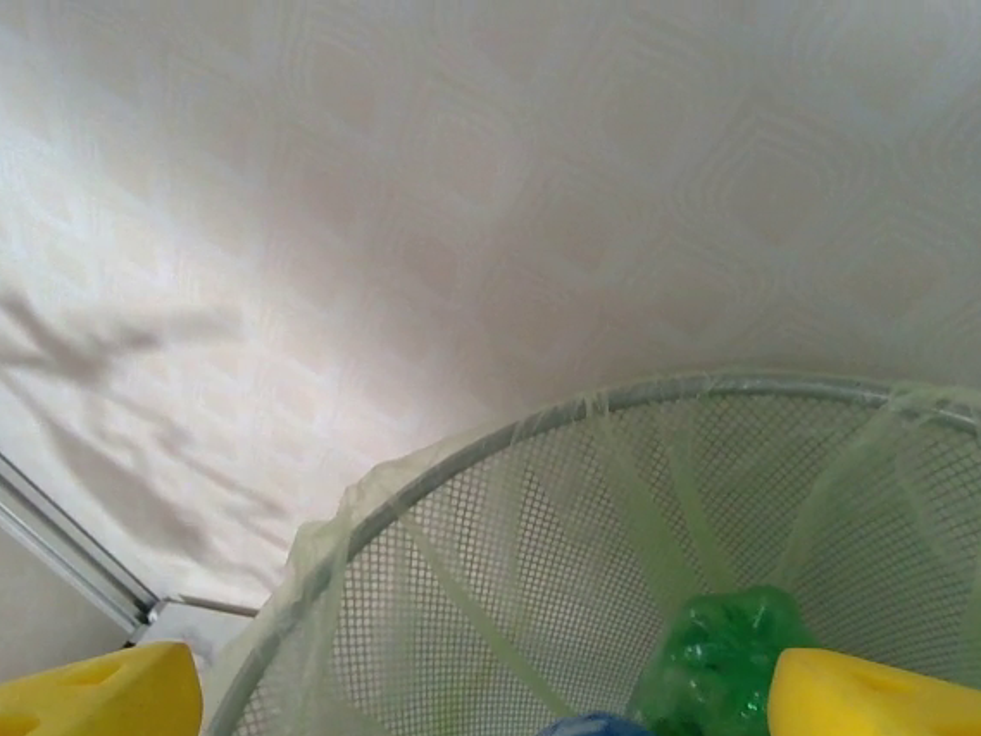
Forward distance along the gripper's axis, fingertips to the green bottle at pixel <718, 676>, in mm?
98 mm
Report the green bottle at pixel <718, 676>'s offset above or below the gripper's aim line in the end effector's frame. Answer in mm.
98 mm down
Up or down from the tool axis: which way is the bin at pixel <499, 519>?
down
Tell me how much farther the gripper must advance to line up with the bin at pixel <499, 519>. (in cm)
15.1 cm
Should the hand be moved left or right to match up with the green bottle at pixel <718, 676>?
right
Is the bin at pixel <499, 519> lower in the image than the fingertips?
no
